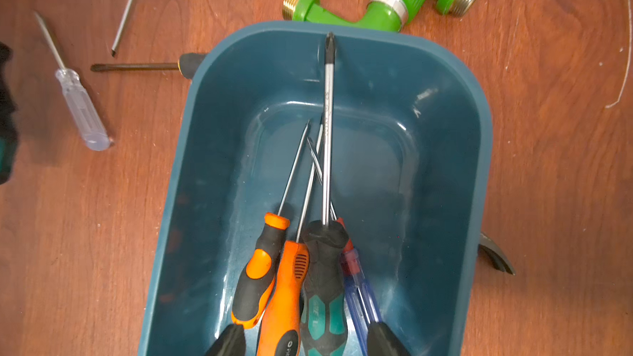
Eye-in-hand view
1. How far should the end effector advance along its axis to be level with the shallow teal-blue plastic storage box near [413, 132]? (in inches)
4.7
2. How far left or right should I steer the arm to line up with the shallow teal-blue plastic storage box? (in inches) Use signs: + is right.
2.9
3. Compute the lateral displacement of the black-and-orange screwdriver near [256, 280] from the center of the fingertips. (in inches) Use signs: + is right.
-1.5
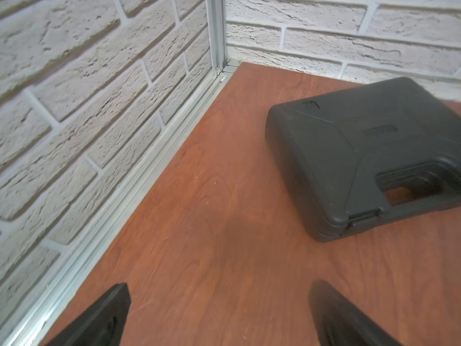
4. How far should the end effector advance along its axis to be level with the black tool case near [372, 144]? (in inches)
6.7
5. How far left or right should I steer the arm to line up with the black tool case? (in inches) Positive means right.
7.5
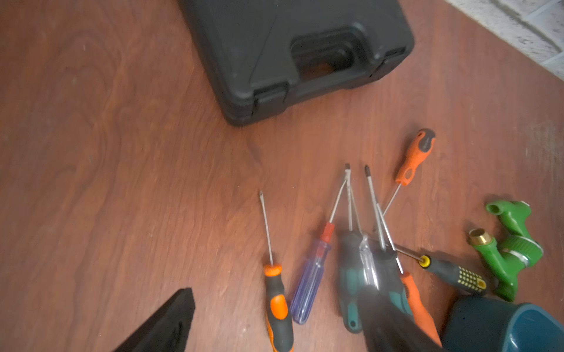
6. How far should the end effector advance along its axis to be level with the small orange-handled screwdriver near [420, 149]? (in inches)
7.7
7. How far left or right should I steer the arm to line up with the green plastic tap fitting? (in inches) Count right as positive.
13.4
